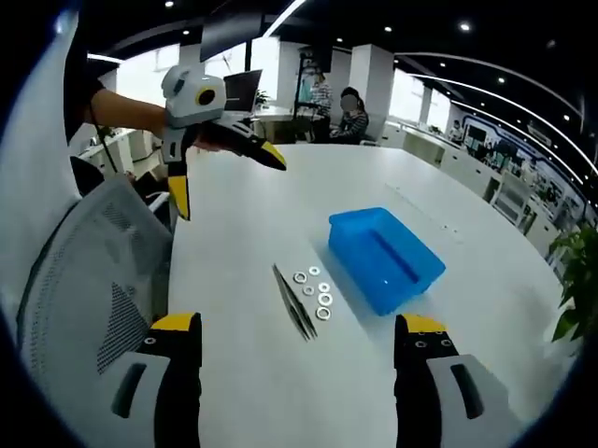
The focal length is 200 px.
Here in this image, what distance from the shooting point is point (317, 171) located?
1.932 ft

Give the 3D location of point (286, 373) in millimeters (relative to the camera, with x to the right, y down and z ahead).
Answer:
(-14, 150, 162)

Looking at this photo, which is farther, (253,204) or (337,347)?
(253,204)

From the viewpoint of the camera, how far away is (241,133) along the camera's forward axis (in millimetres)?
243

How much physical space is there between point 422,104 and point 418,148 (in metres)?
3.469

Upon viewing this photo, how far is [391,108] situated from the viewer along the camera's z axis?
13.589 ft

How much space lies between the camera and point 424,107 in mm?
4371

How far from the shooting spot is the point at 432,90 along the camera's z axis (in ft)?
13.201

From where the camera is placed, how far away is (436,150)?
2.600 m

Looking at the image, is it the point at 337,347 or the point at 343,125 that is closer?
the point at 337,347

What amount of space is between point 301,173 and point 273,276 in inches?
14.84

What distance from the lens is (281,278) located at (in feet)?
0.872

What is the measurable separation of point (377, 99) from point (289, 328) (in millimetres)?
4719

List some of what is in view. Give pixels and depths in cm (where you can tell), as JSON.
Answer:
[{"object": "container", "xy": [385, 257], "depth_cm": 30.9}, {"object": "grey mesh chair", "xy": [85, 281]}]

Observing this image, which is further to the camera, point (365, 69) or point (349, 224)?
point (365, 69)

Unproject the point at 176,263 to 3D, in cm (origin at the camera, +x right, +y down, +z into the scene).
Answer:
(-19.2, 5.6, 26.1)

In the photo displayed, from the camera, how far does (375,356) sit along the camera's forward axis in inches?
7.06

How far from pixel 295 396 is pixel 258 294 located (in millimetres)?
137
